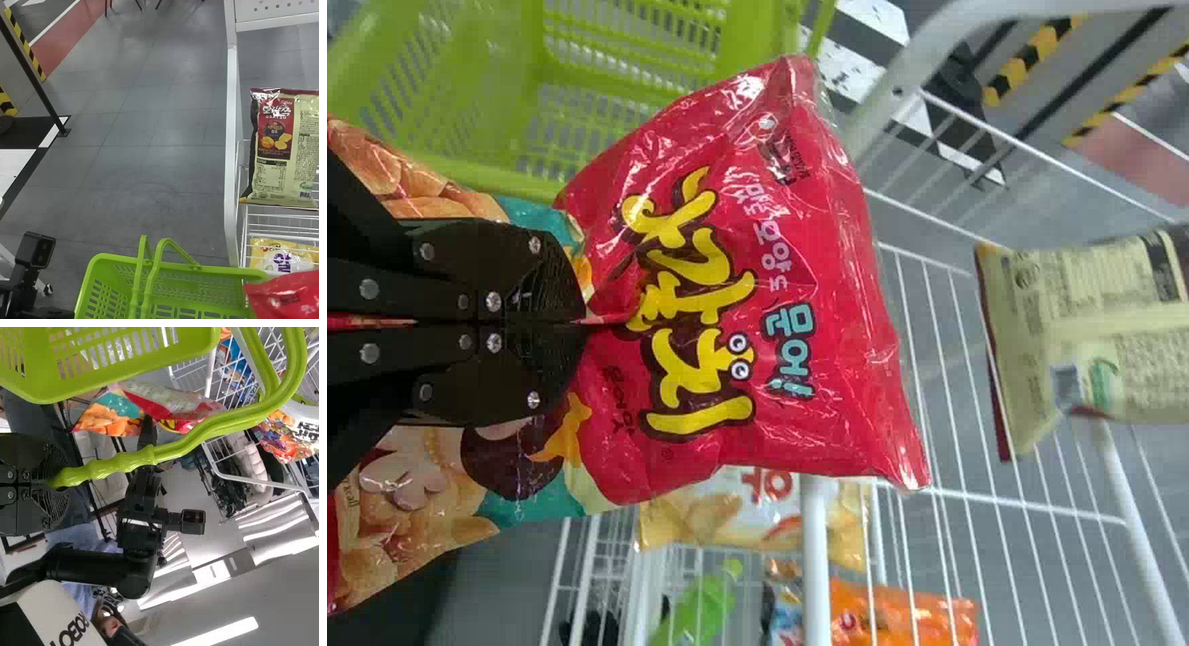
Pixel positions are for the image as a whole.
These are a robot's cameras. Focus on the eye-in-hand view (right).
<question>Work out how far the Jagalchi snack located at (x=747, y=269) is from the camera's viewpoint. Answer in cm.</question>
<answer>17 centimeters.</answer>
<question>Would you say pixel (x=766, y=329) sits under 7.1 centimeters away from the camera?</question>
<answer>No.</answer>
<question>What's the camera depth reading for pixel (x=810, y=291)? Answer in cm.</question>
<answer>17 centimeters.</answer>
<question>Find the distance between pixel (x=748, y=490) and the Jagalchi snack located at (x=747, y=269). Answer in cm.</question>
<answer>34 centimeters.</answer>
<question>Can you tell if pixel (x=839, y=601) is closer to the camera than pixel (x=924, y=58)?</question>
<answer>No.</answer>
